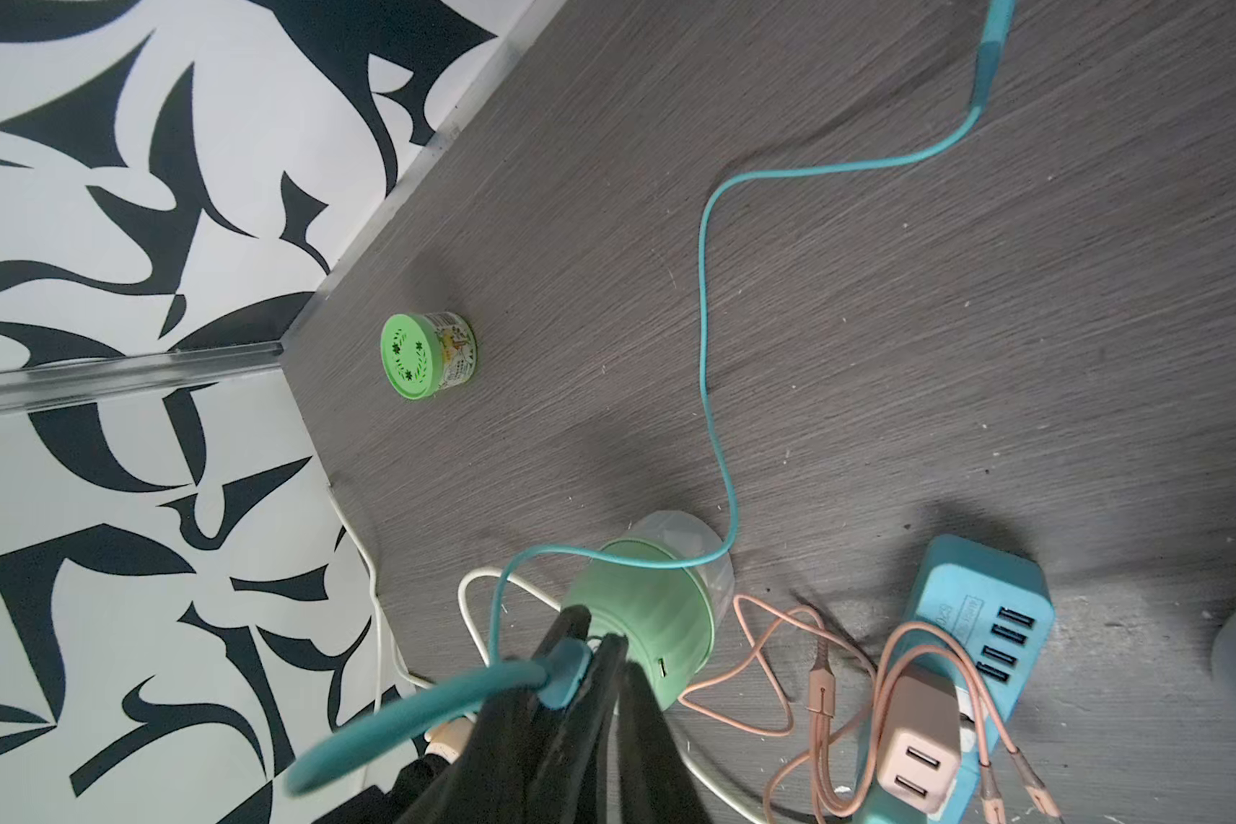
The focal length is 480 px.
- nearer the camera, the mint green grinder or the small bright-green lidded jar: the mint green grinder
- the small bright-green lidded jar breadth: 3.3 in
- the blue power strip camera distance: 9.3 in
